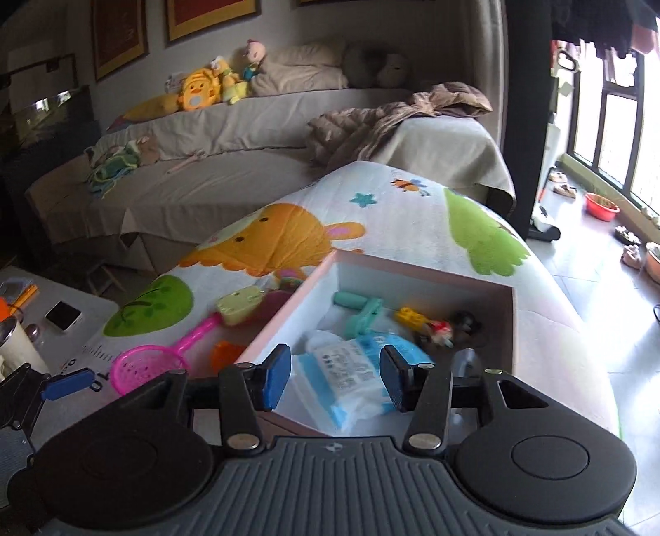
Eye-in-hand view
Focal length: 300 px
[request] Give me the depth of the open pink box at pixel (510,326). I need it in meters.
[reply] 0.239
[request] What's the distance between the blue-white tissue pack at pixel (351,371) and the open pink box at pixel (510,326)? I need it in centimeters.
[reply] 14.6
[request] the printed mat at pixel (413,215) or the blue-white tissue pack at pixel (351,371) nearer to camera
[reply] blue-white tissue pack
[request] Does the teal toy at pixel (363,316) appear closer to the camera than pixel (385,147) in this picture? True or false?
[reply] true
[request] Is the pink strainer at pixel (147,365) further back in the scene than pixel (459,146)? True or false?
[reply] false
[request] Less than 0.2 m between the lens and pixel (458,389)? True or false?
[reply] true
